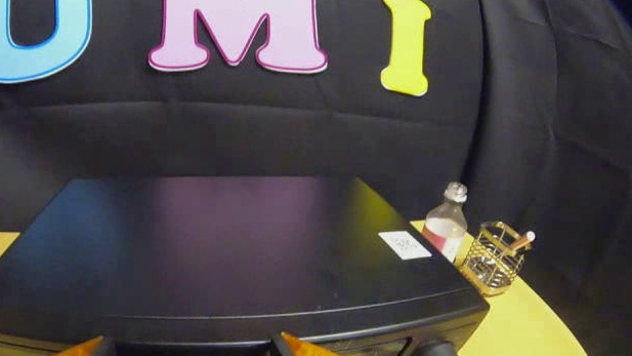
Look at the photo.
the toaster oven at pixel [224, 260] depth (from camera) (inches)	7.6
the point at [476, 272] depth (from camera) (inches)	21.1
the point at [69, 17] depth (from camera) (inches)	17.7
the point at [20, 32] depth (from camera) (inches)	16.1
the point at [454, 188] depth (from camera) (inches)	17.3
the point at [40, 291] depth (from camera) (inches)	5.0
